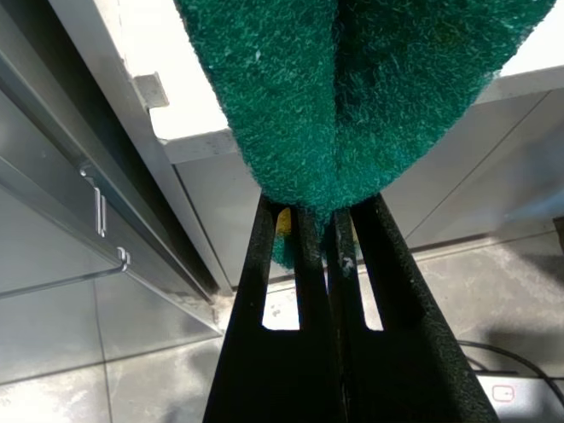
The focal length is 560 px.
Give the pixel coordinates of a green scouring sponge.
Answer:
[356, 20]

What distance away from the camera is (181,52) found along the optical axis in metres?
0.38

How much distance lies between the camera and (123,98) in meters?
0.34

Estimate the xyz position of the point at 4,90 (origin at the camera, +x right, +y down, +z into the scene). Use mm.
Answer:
(-129, -56, 252)

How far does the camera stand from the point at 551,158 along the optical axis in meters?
0.74

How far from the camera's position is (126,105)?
35.1 centimetres

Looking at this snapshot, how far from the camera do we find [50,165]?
12.19 inches

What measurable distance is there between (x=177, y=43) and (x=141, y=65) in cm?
3.0

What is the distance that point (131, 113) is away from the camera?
1.174 ft

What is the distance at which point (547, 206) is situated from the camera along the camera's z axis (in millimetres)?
1068

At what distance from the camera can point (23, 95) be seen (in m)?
0.27

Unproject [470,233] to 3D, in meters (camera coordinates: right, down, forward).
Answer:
(0.387, 0.043, 1.151)

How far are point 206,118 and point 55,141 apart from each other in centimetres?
10.3

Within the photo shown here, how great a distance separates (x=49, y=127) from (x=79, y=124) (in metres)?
0.03
